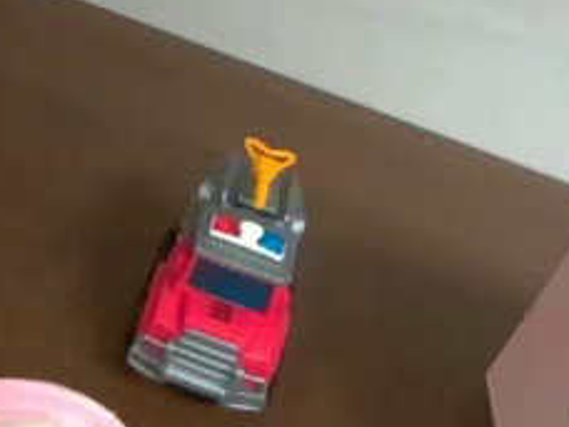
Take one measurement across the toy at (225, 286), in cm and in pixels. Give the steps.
Physical span ≈ 10.7 cm
Edges: (191, 391), (271, 150)
Apparent span = √((271 − 191)² + (391 − 150)²) = 254 px
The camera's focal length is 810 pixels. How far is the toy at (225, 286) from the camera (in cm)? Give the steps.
Distance from the camera = focal length × physical span / apparent span = 810 × 10.7 / 254 = 34.1 cm
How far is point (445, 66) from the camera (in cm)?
61.0
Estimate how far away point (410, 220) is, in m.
0.504
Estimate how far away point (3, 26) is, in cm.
56.3
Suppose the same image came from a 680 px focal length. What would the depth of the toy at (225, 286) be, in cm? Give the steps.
Distance from the camera = focal length × physical span / apparent span = 680 × 10.7 / 254 = 28.6 cm
